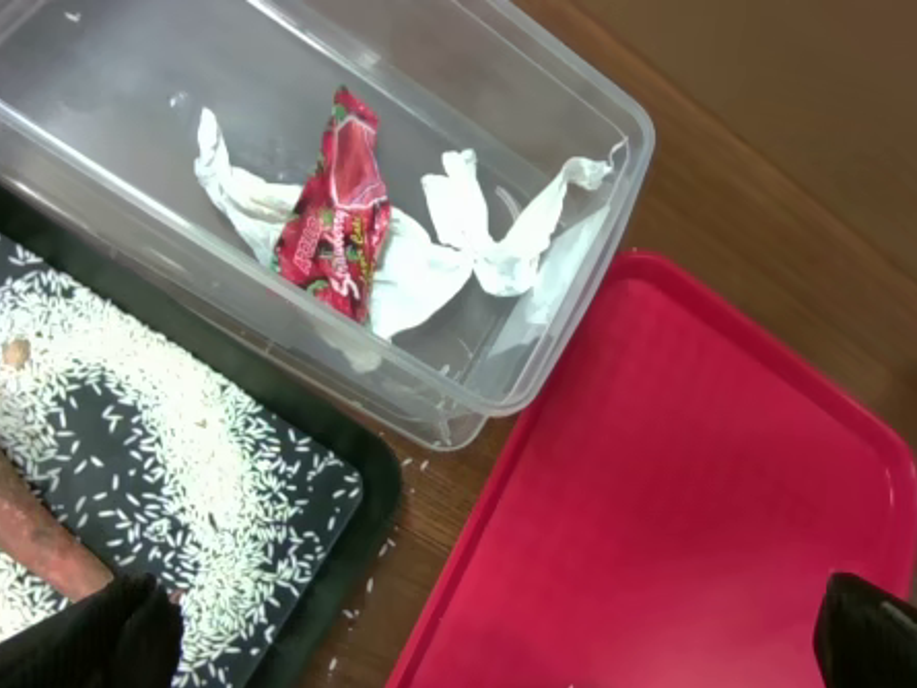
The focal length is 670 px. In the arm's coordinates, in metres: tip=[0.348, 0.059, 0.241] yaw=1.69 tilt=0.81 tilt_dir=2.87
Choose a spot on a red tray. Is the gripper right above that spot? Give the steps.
Red tray: at (664, 513)
Going straight down, the gripper lands at: (301, 573)
Gap right in the image ≈ 0.212 m
Gap up in the image ≈ 0.035 m
Image right, in the arm's axes = (cos(yaw), sin(yaw)) = (cos(1.69), sin(1.69)) = (-0.119, 0.993)
Image up, in the arm's axes = (-sin(yaw), cos(yaw)) = (-0.993, -0.119)
Move = gap right * image right + gap up * image up = 0.212 * (-0.119, 0.993) + 0.035 * (-0.993, -0.119) = (-0.060, 0.206) m
New position = tip + move = (0.348, 0.059) + (-0.060, 0.206) = (0.288, 0.265) m
Distance to move = sqrt((-0.060)^2 + 0.206^2) = 0.215 m
Lined up (within 0.02 m)? 0.215 >= 0.02, so no
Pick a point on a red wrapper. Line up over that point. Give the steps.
Red wrapper: at (332, 207)
Going straight down, the gripper lands at: (301, 573)
Gap right in the image ≈ -0.001 m
Gap up in the image ≈ 0.181 m
Image right, in the arm's axes = (cos(yaw), sin(yaw)) = (cos(1.69), sin(1.69)) = (-0.119, 0.993)
Image up, in the arm's axes = (-sin(yaw), cos(yaw)) = (-0.993, -0.119)
Move = gap right * image right + gap up * image up = -0.001 * (-0.119, 0.993) + 0.181 * (-0.993, -0.119) = (-0.180, -0.023) m
New position = tip + move = (0.348, 0.059) + (-0.180, -0.023) = (0.168, 0.036) m
Distance to move = sqrt((-0.180)^2 + (-0.023)^2) = 0.181 m
Lined up before the move (within 0.02 m)? 0.181 >= 0.02, so no
